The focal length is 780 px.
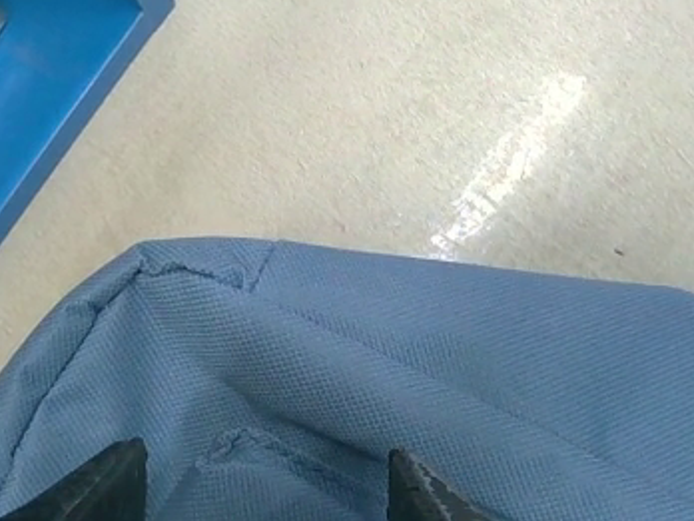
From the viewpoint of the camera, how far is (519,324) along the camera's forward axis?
17.2cm

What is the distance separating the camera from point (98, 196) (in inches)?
10.09

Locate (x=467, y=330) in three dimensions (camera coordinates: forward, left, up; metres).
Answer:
(0.169, -0.026, -0.015)

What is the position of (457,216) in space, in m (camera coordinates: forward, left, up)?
(0.251, -0.035, 0.013)

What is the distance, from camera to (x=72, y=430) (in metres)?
0.148

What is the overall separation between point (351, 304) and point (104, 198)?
0.124 meters

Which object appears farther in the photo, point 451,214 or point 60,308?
point 451,214

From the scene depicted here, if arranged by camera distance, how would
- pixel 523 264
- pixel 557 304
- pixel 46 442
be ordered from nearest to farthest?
1. pixel 46 442
2. pixel 557 304
3. pixel 523 264

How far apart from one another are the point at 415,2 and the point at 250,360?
0.158 meters

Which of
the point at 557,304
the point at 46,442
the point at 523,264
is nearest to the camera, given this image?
the point at 46,442

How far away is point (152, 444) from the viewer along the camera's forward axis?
0.149m

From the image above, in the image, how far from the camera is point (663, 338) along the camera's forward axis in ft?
0.579

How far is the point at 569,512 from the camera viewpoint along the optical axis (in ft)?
0.494

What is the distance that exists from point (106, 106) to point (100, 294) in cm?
12.4

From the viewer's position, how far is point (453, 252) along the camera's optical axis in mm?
249

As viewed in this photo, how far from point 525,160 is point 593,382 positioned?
4.10 inches

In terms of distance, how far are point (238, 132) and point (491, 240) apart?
0.089 meters

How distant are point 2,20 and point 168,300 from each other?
15.0 cm

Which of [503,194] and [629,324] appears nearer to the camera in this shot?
[629,324]

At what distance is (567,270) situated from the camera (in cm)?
24.7

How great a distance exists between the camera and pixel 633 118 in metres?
0.256

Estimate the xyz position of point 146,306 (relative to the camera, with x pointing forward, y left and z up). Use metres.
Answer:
(0.156, 0.041, -0.009)
